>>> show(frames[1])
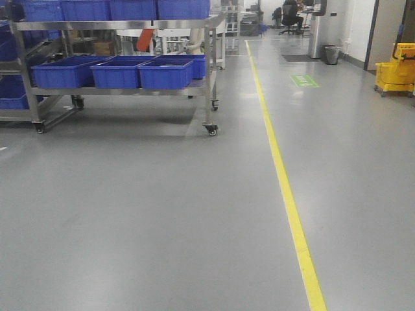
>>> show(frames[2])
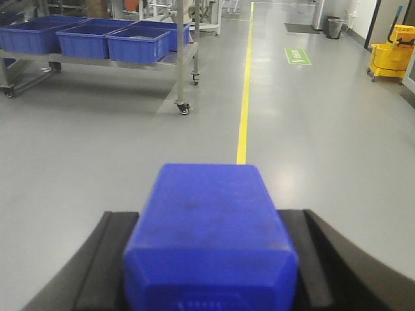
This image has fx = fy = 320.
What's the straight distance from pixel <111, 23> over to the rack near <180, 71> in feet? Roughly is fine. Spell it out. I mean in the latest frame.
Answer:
Three feet
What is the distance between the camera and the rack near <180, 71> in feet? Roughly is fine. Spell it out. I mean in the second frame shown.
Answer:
Eight feet
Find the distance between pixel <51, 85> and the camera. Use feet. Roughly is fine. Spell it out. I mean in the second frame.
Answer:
Ten feet
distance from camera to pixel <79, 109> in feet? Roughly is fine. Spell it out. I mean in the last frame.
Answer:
Eight feet
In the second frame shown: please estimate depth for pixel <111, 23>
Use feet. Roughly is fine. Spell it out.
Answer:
Nine feet
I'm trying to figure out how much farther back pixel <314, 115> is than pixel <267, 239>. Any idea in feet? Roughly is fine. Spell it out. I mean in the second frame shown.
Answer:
Eight feet
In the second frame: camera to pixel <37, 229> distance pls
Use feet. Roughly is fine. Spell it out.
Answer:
Five feet
